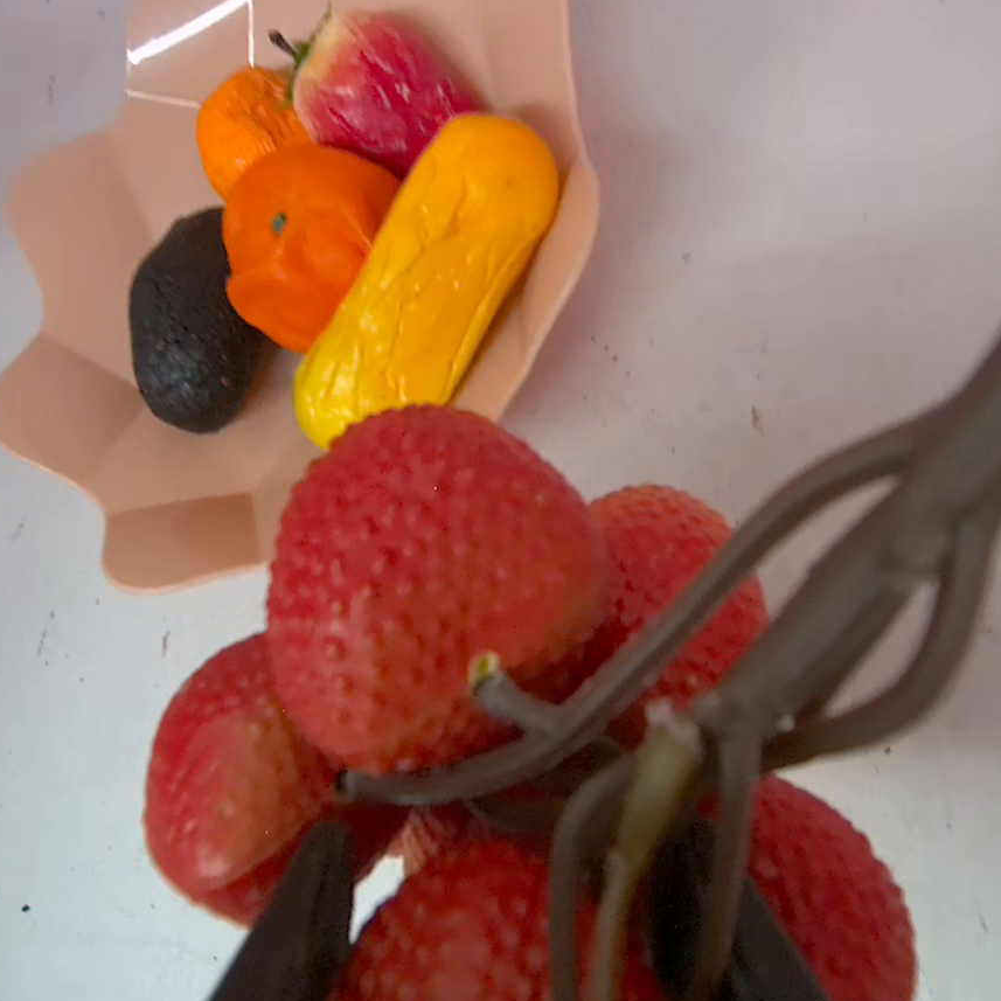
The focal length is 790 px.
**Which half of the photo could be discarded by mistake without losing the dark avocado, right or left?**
right

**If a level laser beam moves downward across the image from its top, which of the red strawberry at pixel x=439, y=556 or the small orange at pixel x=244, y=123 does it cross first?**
the small orange

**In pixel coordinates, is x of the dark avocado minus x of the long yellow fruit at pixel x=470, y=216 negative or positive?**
negative

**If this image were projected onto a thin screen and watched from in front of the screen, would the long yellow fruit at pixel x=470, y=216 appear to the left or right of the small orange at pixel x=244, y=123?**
right

